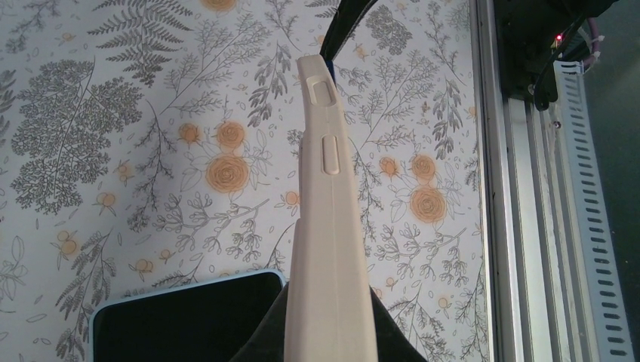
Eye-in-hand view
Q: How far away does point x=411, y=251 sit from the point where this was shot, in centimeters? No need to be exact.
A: About 32 centimeters.
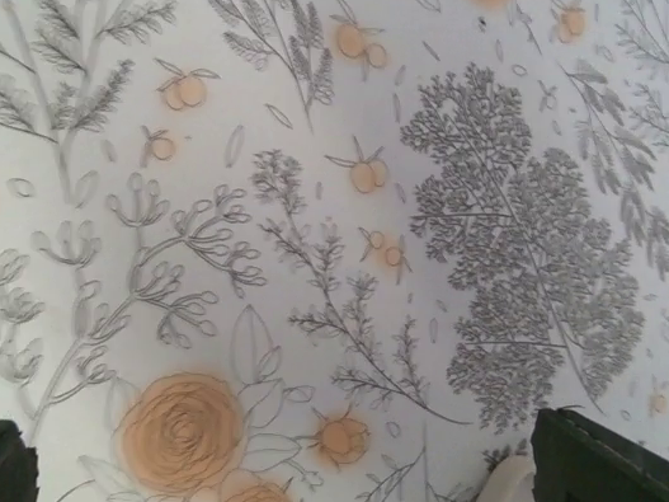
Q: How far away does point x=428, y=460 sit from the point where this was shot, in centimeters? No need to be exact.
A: About 21 centimeters.
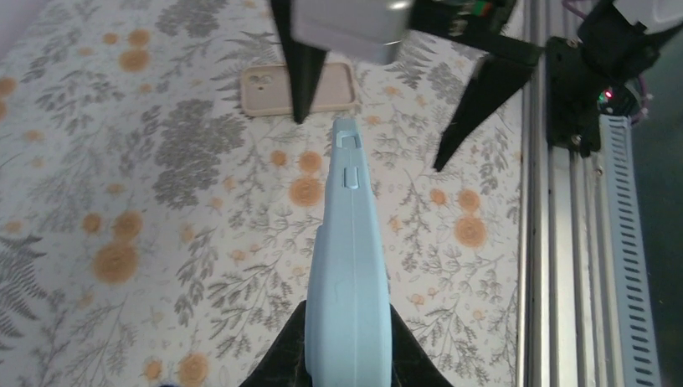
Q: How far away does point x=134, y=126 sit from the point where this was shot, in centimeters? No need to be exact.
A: About 45 centimeters.
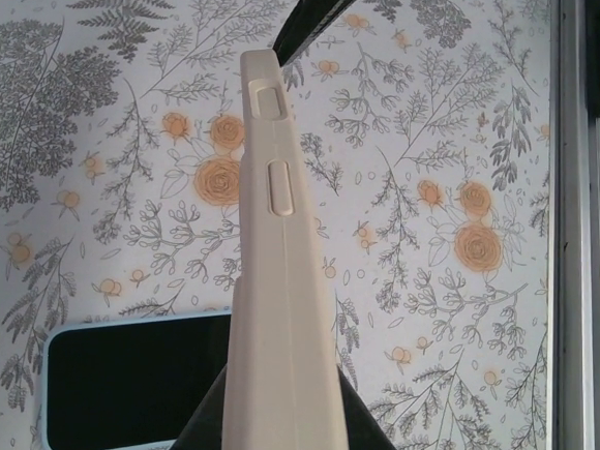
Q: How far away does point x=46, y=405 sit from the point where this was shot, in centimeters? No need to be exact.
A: About 25 centimeters.
